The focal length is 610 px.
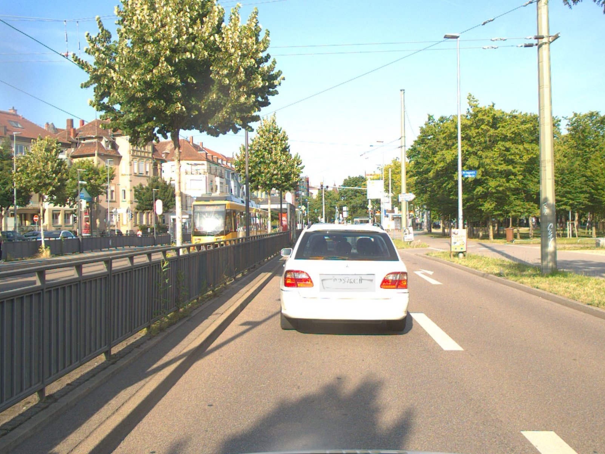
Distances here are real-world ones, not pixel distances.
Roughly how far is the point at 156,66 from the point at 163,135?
1.74 meters

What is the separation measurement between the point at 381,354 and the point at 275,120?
23.4m

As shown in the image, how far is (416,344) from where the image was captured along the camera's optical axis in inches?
307

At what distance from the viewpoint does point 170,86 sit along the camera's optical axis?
1054 cm

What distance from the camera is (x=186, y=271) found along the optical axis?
908 cm

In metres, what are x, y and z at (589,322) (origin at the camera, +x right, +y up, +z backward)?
(4.47, -1.41, -9.36)

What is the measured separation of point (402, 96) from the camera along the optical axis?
47.2 meters

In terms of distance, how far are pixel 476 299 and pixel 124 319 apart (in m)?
7.74

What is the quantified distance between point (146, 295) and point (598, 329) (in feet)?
20.9

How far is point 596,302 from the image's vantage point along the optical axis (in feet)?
34.5

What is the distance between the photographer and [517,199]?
151ft

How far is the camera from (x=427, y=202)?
206 ft

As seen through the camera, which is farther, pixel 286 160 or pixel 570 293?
pixel 286 160

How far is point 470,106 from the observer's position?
145ft

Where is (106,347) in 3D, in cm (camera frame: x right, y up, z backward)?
(-185, -108, -585)

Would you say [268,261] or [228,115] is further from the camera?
[268,261]

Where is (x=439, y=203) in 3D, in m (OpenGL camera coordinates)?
(12.37, 1.98, -54.51)

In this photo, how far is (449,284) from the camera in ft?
49.7

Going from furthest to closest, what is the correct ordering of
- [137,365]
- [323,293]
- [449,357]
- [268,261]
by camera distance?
[268,261]
[323,293]
[449,357]
[137,365]

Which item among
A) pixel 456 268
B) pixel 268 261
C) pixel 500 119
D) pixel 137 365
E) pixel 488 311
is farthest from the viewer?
pixel 500 119

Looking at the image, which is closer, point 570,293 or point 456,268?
point 570,293

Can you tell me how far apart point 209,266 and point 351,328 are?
3486 millimetres

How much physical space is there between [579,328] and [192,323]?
5591 millimetres
